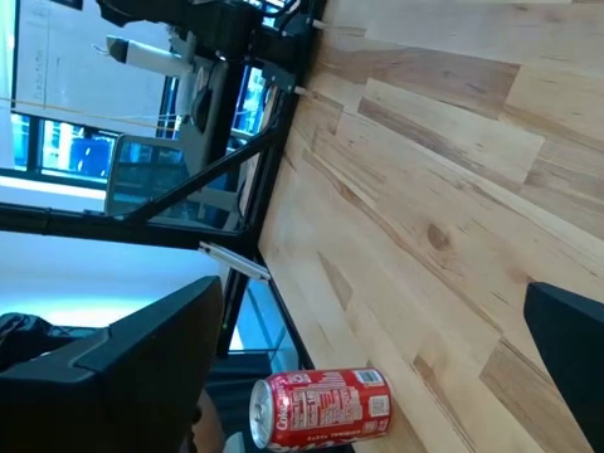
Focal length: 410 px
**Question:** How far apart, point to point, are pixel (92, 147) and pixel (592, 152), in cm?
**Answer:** roughly 334.7 cm

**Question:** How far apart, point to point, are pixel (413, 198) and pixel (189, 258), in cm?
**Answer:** roughly 338.6 cm

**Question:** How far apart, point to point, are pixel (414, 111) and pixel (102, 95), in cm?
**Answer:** roughly 277.4 cm

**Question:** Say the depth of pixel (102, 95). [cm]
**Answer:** roughly 271.0 cm

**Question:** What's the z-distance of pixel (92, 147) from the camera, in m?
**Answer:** roughly 3.085 m

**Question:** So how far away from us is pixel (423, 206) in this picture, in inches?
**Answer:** roughly 14.9 in

